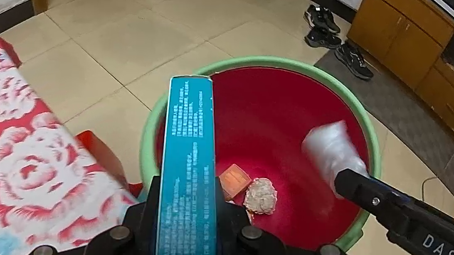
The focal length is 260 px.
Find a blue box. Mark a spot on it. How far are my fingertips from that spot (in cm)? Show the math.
Where the fingertips would meet: pixel (188, 185), depth ≈ 13.1 cm
Blue box: pixel (188, 176), depth ≈ 8.8 cm
Forward = object depth - fingertip depth = 8.8 - 13.1 = -4.3 cm
Right of the fingertips ≈ 0.0 cm
Down from the fingertips ≈ -1.5 cm
Straight-line distance = √(forward² + right² + down²) = √((-4.3)² + 0.0² + (-1.5)²) = 4.6 cm
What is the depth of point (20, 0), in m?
1.199
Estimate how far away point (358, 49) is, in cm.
123.3
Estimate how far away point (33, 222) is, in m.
0.137
